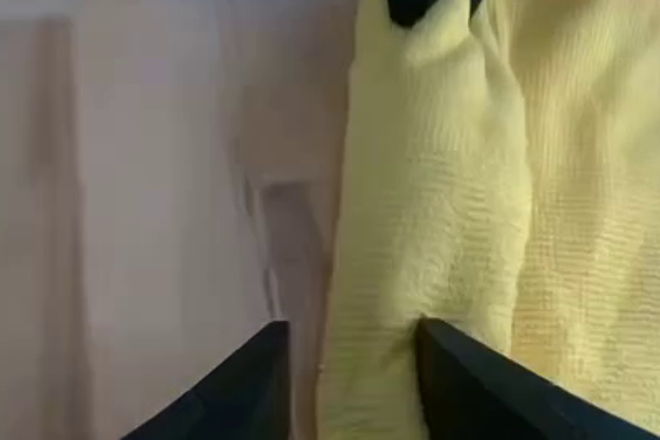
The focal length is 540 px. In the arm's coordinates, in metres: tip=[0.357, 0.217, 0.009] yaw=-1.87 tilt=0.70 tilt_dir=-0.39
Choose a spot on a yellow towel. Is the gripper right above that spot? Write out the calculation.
Yellow towel: at (588, 126)
Spot straight below the gripper: (353, 343)
Gap right in the picture ≈ 0.068 m
Gap up in the picture ≈ 0.063 m
Picture right, in the arm's axes = (cos(yaw), sin(yaw)) = (cos(-1.87), sin(-1.87)) = (-0.295, -0.956)
Picture up, in the arm's axes = (-sin(yaw), cos(yaw)) = (0.956, -0.295)
Move = gap right · picture right + gap up · picture up = 0.068 · (-0.295, -0.956) + 0.063 · (0.956, -0.295) = (0.040, -0.084) m
Goal = tip + move = (0.357, 0.217) + (0.040, -0.084) = (0.397, 0.133) m
Length of the move = √(0.040² + (-0.084)²) = 0.093 m
Lined up (within 0.02 m)? 0.093 ≥ 0.02, so no
